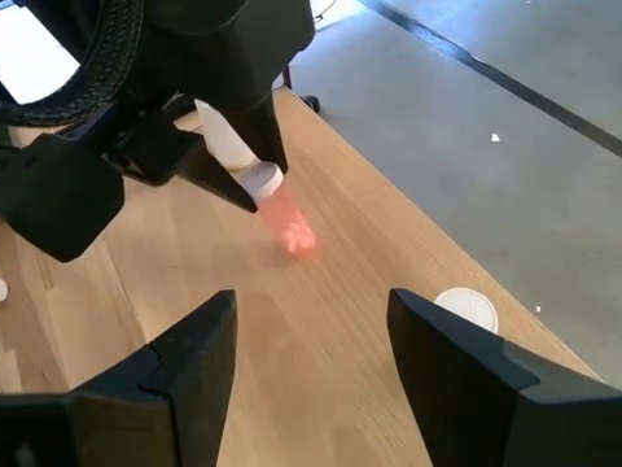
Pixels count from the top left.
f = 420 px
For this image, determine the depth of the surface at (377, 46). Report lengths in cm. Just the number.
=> 205.3
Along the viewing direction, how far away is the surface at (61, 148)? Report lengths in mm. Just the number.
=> 163
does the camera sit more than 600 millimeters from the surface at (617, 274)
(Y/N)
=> Y
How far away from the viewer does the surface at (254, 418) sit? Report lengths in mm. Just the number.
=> 221
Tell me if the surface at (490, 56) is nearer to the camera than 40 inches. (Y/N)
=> N
